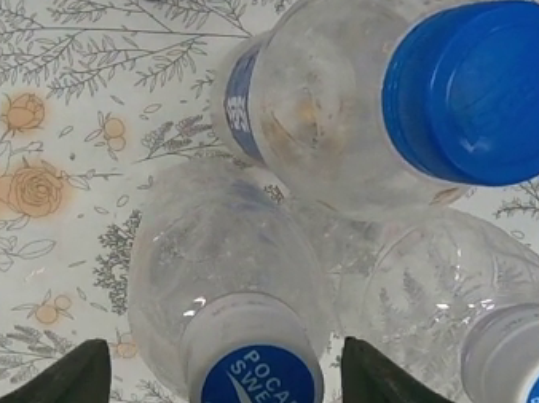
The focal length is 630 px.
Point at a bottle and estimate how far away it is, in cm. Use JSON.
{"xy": [399, 89], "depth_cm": 10.7}
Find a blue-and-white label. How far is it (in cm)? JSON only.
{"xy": [257, 400], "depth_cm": 13.4}
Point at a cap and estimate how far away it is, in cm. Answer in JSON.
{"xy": [488, 82], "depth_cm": 9.8}
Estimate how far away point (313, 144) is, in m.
0.144
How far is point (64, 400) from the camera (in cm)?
10.8
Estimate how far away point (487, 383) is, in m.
0.159
